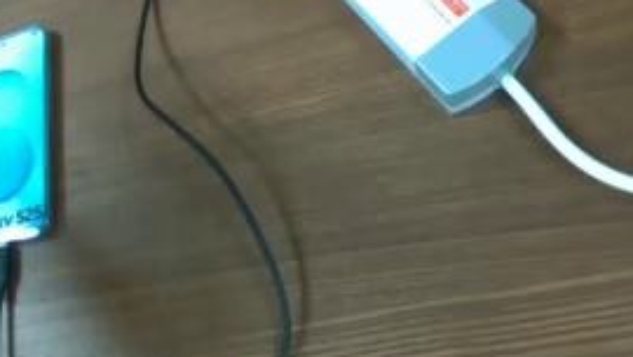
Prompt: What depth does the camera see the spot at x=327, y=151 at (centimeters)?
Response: Close to 42.8 centimeters.

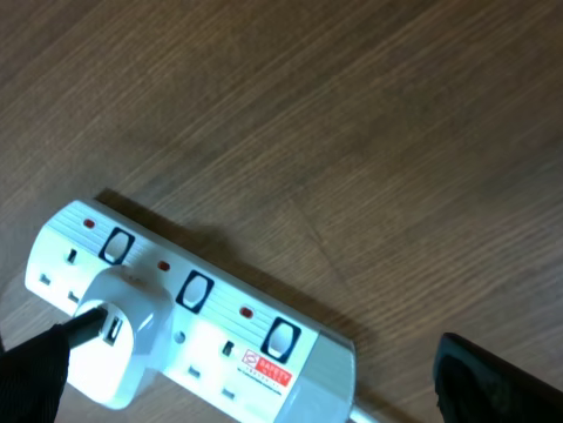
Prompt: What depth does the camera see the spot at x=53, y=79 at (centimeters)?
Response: Close to 24.3 centimeters.

